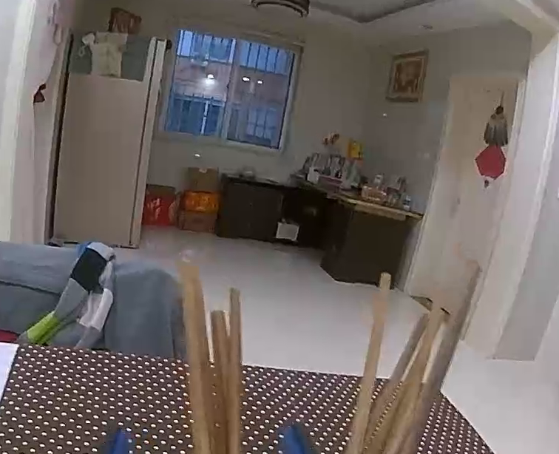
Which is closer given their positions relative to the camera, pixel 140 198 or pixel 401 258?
pixel 140 198

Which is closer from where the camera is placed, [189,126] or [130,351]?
[130,351]

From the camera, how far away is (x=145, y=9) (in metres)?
4.031

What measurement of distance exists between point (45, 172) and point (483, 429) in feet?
10.189

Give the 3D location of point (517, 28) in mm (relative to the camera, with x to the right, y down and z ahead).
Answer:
(1841, -1591, 2909)

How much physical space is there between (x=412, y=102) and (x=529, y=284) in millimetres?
2081

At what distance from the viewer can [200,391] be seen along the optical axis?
179 millimetres

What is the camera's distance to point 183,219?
451.1cm

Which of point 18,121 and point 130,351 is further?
point 18,121

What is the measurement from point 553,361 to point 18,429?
11.261 feet

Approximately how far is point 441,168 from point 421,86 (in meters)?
0.913

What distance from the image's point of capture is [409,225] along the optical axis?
3.857m

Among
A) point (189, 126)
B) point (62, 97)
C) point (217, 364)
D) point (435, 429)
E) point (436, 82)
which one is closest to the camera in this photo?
point (217, 364)

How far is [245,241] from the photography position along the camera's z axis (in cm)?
444.8

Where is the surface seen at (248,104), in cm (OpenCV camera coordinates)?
(-28.1, -127.4, 460.2)

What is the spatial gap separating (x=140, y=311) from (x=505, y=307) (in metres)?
2.760

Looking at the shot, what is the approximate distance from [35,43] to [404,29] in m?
3.368

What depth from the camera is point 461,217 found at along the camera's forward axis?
3480mm

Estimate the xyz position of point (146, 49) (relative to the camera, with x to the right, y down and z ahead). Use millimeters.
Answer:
(-960, -1422, 3270)

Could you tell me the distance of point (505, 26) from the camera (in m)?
3.024

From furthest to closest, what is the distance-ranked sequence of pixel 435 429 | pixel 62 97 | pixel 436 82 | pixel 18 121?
1. pixel 436 82
2. pixel 62 97
3. pixel 18 121
4. pixel 435 429

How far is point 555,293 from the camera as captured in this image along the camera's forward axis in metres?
2.851

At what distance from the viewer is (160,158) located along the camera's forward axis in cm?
445.0
